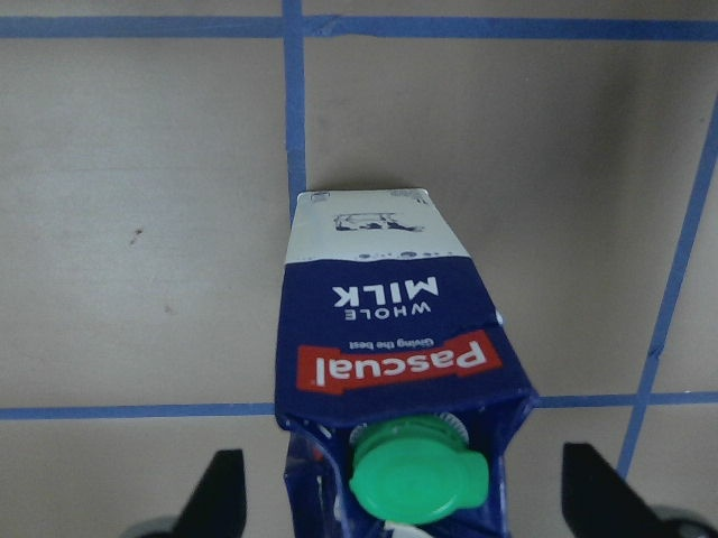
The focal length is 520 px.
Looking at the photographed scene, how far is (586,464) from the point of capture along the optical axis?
0.13m

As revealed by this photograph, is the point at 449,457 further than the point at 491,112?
No

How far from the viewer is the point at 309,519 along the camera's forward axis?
16.6 centimetres

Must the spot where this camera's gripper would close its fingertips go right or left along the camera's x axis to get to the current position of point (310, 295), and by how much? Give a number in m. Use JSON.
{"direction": "left", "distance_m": 0.030}

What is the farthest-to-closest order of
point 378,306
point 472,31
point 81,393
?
point 81,393
point 472,31
point 378,306

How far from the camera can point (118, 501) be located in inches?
15.26

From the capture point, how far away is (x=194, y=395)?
35.3 centimetres

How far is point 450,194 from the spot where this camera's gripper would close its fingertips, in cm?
18.1

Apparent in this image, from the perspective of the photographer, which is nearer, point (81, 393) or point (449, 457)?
point (449, 457)

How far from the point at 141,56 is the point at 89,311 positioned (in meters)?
0.16

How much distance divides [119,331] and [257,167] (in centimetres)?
14.0

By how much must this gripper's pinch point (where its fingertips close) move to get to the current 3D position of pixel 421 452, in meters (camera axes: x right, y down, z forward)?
(0.003, -0.012, -0.030)

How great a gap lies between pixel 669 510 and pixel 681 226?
0.25 metres

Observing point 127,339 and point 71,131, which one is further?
point 127,339

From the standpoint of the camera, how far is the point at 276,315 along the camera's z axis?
33.1 centimetres

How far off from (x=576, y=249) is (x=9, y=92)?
0.33 metres

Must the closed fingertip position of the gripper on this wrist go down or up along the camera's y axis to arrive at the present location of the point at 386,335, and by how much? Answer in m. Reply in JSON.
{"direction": "up", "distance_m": 0.037}

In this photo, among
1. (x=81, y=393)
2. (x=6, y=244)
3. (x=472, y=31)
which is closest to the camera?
(x=472, y=31)

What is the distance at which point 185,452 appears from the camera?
372mm

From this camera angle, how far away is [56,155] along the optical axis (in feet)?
0.94

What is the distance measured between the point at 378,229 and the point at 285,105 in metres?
0.10

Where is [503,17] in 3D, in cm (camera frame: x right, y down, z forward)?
(7.3, -13.0, 26.8)

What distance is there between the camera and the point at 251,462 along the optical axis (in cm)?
37.8

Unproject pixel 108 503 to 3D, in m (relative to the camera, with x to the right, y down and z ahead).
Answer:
(-0.189, 0.176, 0.388)

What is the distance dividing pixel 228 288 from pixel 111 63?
0.14m

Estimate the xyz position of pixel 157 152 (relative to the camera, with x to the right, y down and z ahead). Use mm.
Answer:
(-112, -64, 287)

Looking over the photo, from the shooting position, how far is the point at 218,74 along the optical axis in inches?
10.74
